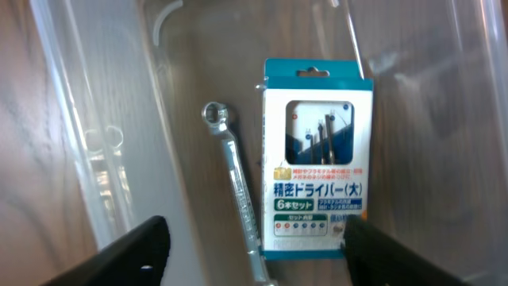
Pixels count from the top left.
For alignment with the thin metal wrench @ (214, 114), would you move the gripper left or right?
Left.

Would the gripper still be short of the thin metal wrench @ (214, 114) after advancing 2 in in the direction it points?
Yes.

